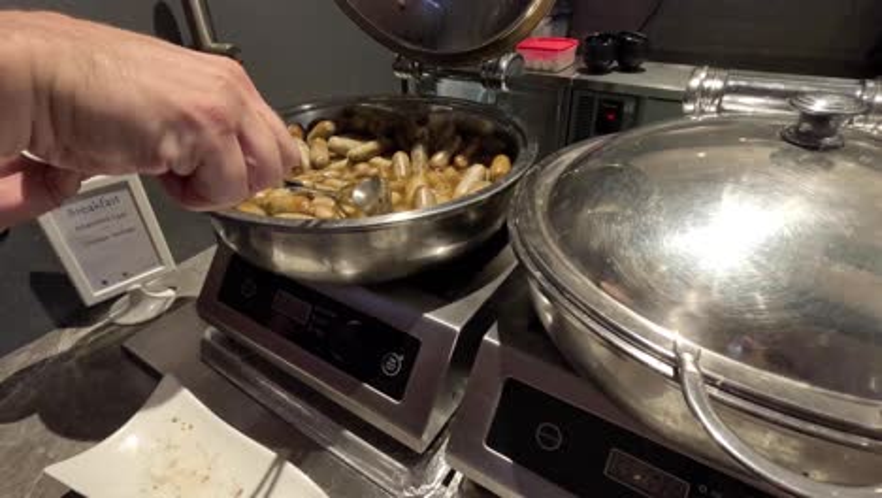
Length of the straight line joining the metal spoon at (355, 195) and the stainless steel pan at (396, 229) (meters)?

0.119 m.

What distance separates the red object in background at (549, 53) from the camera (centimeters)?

108.1 cm.

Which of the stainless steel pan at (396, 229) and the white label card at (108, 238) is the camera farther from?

The white label card.

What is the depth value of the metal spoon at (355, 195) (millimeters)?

678 mm.

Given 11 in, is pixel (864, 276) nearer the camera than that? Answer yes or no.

No.

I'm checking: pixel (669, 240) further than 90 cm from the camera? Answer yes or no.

No.

